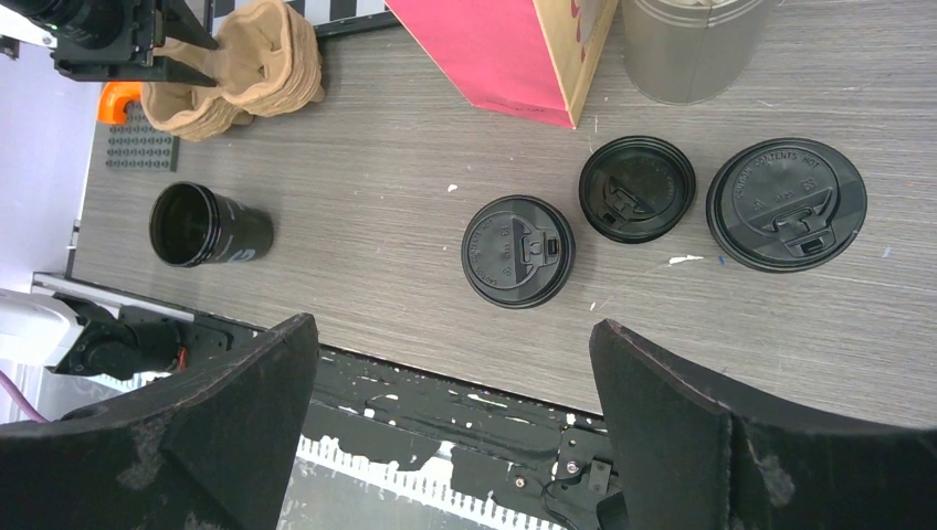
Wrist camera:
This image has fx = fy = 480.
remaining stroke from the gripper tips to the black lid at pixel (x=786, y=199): 5.8 inches
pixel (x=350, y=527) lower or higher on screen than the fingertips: lower
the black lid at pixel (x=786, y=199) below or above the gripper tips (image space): above
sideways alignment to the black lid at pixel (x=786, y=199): 8.3 inches right
